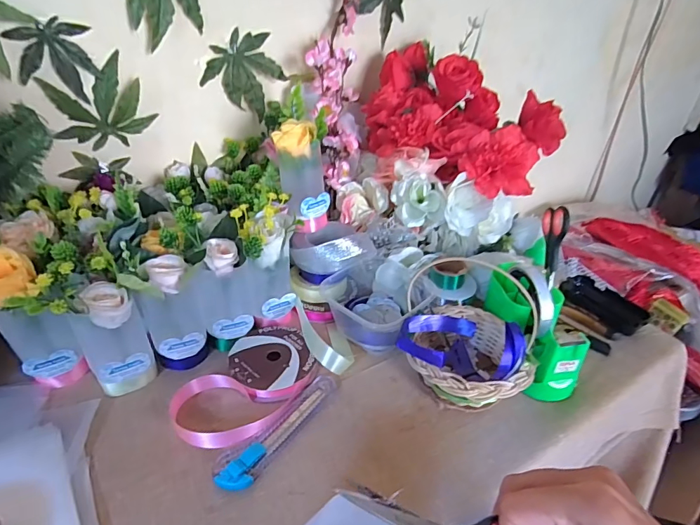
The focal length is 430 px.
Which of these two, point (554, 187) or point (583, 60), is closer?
point (583, 60)

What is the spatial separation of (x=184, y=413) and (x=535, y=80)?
0.92 metres

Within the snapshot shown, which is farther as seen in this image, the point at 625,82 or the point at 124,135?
the point at 625,82

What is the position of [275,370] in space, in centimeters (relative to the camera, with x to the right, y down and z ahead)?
(-7.8, 11.5, 46.1)

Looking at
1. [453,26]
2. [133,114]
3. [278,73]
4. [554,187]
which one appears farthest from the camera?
[554,187]

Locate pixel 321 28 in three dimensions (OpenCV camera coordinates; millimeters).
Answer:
(-38, -327, 600)

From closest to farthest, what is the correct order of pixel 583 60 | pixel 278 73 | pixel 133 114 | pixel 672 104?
pixel 133 114, pixel 278 73, pixel 583 60, pixel 672 104

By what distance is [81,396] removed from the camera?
453mm

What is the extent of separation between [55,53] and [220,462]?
45.3 cm

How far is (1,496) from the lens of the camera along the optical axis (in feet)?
1.18

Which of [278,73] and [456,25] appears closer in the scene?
[278,73]

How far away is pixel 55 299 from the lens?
392 mm

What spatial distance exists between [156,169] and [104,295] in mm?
224

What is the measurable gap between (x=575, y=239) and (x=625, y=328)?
494 millimetres

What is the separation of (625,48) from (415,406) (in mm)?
1060

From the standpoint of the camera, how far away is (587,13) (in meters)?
0.91

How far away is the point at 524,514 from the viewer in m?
0.20

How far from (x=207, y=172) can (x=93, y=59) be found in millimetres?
173

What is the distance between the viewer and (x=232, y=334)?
497 mm

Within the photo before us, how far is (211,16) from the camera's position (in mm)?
526

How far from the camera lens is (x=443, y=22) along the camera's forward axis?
705mm

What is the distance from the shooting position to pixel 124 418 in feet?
1.41

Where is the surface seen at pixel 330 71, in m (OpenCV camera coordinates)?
(-0.025, -0.258, 0.578)
